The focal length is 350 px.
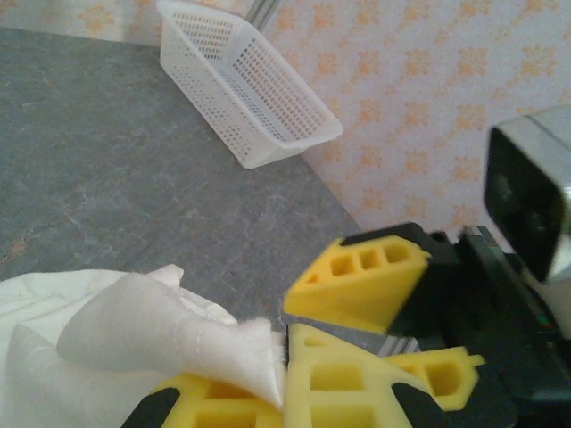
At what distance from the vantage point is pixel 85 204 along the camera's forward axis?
1.339ft

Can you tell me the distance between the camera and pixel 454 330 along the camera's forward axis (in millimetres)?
158

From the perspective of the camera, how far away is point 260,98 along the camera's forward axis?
78.8 centimetres

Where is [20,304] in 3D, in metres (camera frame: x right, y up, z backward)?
(-0.225, -0.077, -0.299)

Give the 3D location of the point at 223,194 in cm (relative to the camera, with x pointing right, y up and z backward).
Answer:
(-9.1, 3.2, -55.6)

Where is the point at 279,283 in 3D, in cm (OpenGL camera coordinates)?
(-0.2, -10.0, -51.5)

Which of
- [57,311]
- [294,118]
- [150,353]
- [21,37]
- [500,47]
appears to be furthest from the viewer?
[294,118]

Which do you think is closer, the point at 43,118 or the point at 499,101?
the point at 43,118

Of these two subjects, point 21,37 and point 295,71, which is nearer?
point 21,37

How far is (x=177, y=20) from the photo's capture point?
25.09 inches

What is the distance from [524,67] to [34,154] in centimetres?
72.4

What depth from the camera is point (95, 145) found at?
1.527ft

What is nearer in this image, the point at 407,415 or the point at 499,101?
the point at 407,415

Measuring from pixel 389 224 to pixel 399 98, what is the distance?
0.263m

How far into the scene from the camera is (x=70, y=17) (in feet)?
1.785

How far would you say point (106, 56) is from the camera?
0.588 m

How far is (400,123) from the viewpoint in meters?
0.700

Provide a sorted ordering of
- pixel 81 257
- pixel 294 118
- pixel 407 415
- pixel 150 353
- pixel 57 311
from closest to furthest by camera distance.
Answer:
pixel 407 415
pixel 150 353
pixel 57 311
pixel 81 257
pixel 294 118

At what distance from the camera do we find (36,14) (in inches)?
20.12

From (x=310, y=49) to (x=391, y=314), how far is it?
0.721m

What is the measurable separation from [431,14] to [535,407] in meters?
0.688

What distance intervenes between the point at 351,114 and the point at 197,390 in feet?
2.459

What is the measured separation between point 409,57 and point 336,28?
0.165 metres
